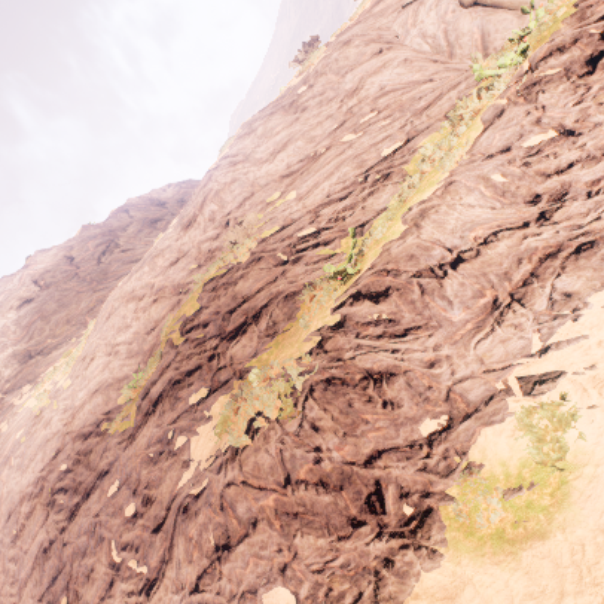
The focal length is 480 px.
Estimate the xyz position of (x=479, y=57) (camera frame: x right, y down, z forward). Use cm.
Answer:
(373, -524, 1153)

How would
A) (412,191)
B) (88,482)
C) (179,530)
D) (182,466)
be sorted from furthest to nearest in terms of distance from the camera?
1. (88,482)
2. (412,191)
3. (182,466)
4. (179,530)

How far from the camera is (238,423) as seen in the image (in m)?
6.63

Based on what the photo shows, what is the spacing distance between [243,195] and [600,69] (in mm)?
9211

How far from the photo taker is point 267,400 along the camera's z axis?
6.47 m

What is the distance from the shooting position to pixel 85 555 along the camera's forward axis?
918 cm

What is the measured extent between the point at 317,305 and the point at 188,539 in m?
4.04

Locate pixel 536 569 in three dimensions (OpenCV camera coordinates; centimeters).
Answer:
(180, 209, 384)

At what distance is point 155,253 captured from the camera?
15767 mm

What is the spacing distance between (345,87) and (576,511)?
13.4m

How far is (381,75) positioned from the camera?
1422 centimetres

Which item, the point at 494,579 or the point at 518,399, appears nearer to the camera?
the point at 494,579

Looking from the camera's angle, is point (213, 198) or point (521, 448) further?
point (213, 198)

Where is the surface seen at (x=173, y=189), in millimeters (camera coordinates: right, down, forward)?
(-14024, -11973, 50883)

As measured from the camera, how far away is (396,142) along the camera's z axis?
1110cm

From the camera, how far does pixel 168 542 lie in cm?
709

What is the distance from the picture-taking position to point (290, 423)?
6.19 m

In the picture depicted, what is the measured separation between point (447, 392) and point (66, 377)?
1436 centimetres

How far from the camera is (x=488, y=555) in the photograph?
13.8 feet

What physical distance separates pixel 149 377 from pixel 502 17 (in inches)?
499

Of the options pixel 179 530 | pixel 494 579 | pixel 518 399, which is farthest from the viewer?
pixel 179 530

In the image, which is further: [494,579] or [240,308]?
[240,308]

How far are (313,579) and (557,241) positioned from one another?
15.7ft
